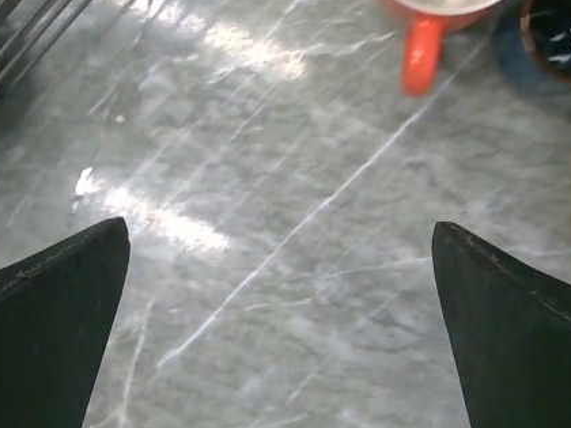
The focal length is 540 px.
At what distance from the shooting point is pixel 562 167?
0.327 metres

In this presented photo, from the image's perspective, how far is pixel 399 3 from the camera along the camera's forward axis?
0.765 feet

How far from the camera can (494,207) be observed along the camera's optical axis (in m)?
0.336

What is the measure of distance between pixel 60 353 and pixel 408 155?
26.7 cm

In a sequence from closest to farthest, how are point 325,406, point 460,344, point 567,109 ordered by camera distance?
point 460,344, point 567,109, point 325,406

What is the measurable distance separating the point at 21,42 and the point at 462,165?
0.313 metres

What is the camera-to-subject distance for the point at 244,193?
35.9 cm

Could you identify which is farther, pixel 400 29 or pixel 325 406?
pixel 325 406

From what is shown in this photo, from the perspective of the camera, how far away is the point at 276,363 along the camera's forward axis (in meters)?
0.372

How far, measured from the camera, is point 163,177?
0.365 m

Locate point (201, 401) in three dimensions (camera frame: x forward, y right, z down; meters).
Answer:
(0.384, -0.058, 0.130)

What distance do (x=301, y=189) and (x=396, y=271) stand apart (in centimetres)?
8.2

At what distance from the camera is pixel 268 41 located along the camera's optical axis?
342 millimetres

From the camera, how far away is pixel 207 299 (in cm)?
37.3

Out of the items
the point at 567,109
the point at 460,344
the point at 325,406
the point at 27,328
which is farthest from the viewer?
the point at 325,406

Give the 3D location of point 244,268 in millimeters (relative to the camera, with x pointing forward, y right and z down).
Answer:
(366, -28, 36)

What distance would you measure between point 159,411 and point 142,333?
0.057m

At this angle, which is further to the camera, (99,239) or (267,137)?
(267,137)

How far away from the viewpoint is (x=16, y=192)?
1.257 ft

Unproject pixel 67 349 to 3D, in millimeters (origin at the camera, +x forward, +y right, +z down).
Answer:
(116, -46, 29)

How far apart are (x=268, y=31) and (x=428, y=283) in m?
0.194

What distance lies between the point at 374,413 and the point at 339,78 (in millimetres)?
223

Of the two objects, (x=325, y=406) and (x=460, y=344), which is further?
(x=325, y=406)
